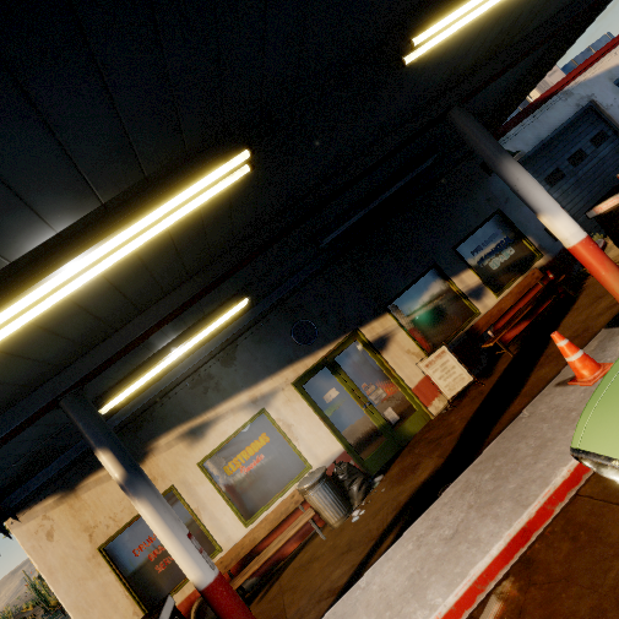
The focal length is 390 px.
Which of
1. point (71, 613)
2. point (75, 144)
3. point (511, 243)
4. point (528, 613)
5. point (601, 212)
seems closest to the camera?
point (75, 144)

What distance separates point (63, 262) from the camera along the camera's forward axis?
247cm

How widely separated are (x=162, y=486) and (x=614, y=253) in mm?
11314

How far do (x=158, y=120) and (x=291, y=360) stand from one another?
6.49 metres

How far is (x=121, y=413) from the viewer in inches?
290

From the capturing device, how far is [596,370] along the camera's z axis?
16.8ft

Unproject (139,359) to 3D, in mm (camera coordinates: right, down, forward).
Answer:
(-2542, 757, 5658)

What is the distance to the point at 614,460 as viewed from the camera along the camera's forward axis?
9.11ft

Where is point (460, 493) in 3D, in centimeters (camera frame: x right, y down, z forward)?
(188, 232, 492)

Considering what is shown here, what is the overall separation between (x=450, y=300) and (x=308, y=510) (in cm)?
559

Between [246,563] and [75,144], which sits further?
[246,563]

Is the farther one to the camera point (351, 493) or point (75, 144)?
point (351, 493)

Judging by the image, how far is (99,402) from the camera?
5.68 meters

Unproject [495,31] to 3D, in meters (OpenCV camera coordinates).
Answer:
(2.28, -3.42, 5.18)

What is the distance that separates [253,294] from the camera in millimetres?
7412

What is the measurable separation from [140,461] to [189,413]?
129cm

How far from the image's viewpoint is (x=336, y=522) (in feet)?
23.2

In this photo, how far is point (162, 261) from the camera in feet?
12.2

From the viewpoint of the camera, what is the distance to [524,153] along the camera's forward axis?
1184 cm

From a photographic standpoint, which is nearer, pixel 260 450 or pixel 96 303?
pixel 96 303

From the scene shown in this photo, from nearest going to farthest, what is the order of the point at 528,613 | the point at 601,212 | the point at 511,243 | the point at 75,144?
the point at 75,144 < the point at 528,613 < the point at 601,212 < the point at 511,243

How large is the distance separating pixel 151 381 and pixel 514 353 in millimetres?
7485

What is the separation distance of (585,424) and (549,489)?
3.73 feet
